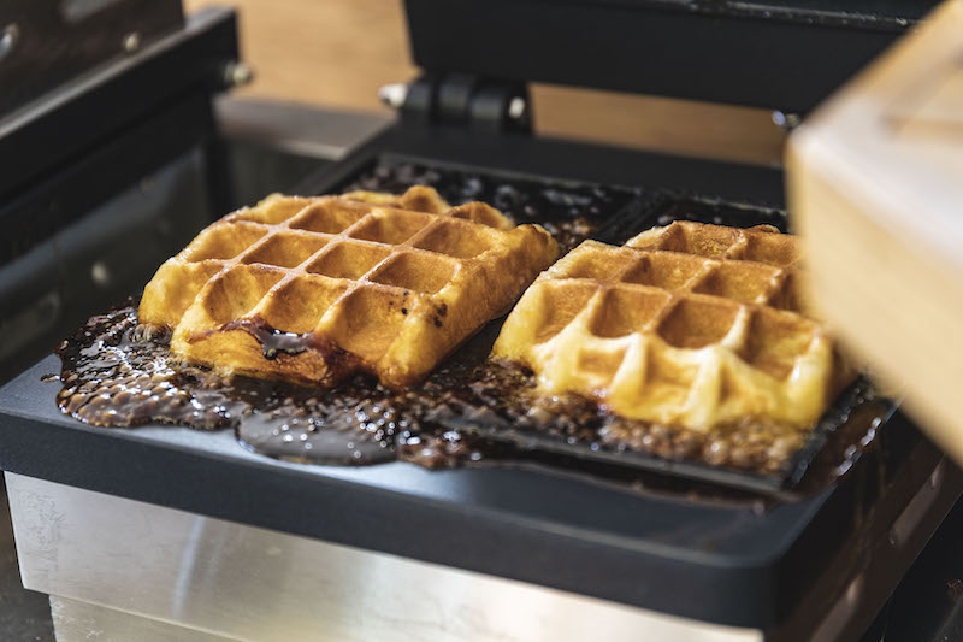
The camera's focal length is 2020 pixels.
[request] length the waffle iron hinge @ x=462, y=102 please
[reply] about 62 mm
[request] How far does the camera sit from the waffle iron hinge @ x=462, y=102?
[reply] about 815 mm
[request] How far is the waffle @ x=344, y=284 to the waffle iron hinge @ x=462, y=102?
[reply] about 206 mm
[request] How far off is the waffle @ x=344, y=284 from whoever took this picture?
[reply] about 627 mm
